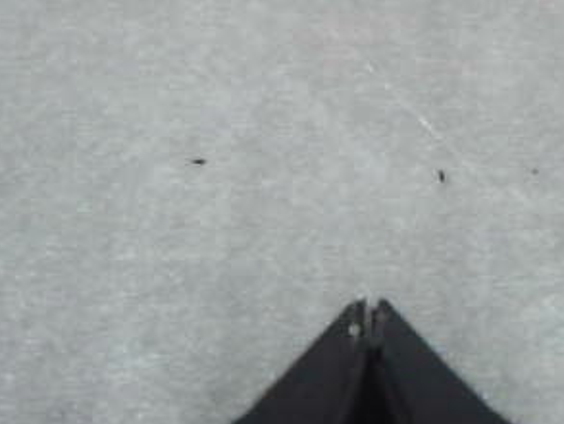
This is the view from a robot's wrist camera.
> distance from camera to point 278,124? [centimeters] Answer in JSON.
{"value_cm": 27.8}
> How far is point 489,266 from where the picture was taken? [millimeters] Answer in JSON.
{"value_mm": 236}
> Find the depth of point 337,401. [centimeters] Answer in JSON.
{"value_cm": 10.0}
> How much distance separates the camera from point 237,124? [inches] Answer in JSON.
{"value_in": 11.0}
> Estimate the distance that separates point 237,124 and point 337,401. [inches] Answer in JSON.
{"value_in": 7.4}
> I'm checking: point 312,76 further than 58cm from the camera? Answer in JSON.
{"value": false}
